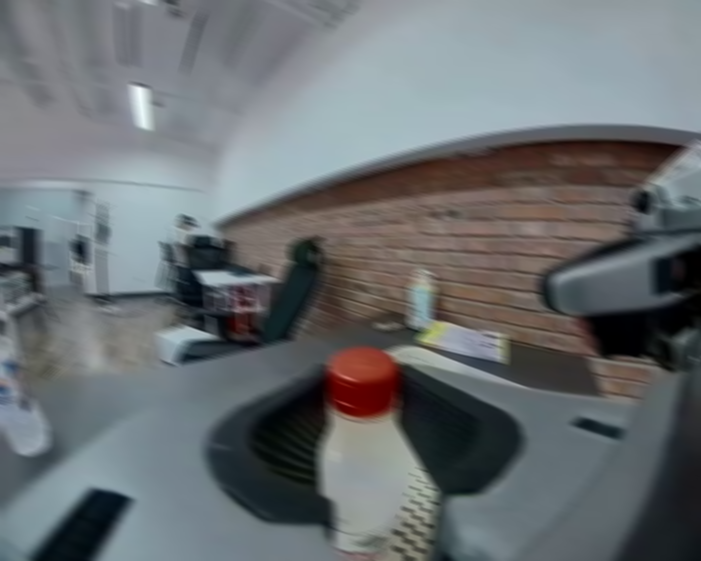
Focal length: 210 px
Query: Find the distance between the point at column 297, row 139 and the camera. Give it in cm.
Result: Roughly 125.9 cm from the viewpoint.
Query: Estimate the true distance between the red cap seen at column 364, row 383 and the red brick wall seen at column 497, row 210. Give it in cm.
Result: Straight line: 78.4 cm.
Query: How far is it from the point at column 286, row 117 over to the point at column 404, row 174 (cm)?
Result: They're about 125.7 cm apart.
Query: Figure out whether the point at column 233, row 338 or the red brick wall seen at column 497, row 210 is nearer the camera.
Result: That's the red brick wall seen at column 497, row 210.
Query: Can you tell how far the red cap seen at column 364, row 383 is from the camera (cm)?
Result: 8.6 cm.
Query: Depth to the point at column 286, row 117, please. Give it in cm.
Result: 138.9 cm, roughly.
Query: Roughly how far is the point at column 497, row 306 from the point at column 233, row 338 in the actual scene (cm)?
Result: Roughly 251.4 cm in a straight line.
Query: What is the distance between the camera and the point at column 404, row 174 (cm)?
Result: About 86.2 cm from the camera.
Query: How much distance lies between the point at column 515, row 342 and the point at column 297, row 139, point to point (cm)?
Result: approx 166.1 cm
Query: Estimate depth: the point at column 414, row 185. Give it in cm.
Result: 83.6 cm from the camera.
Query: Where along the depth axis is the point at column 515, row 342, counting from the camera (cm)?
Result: Roughly 59.7 cm.
